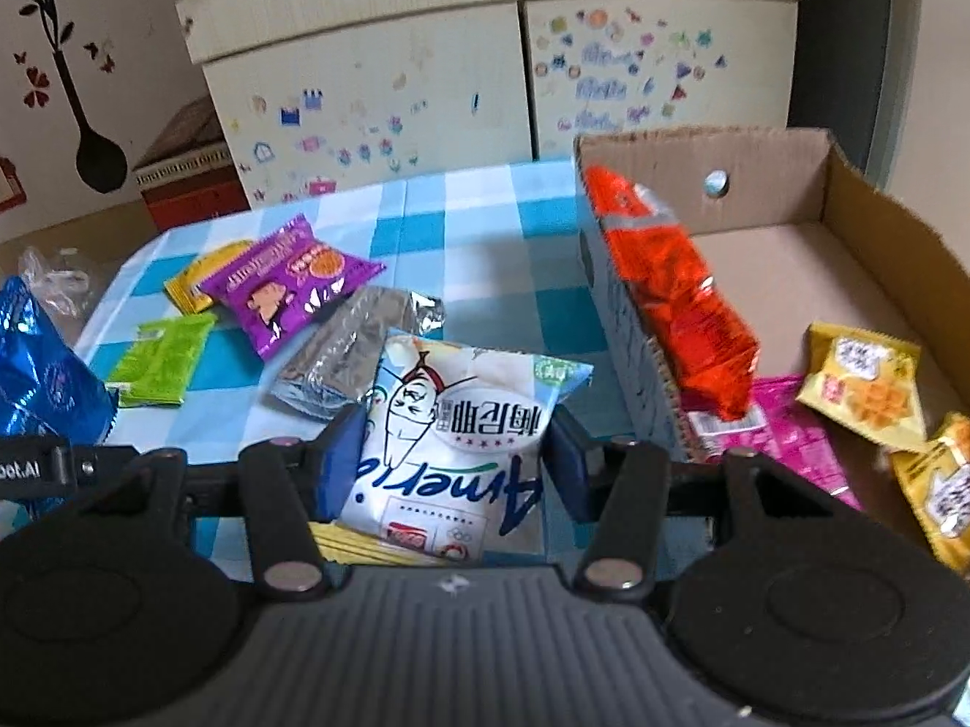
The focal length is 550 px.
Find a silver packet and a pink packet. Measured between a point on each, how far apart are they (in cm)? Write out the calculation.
Silver packet: at (331, 371), depth ≈ 26.1 cm
Pink packet: at (778, 428), depth ≈ 19.4 cm
Gap in the image plane ≈ 19.7 cm
Depth gap = 26.1 - 19.4 = 6.7 cm
Total distance = √(gap in the image plane² + depth gap²) = √(19.7² + 6.7²) = 20.8 cm
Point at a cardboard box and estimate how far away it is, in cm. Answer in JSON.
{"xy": [802, 243], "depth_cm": 30.6}
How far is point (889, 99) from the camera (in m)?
0.351
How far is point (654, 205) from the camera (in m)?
0.221
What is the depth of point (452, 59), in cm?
40.3
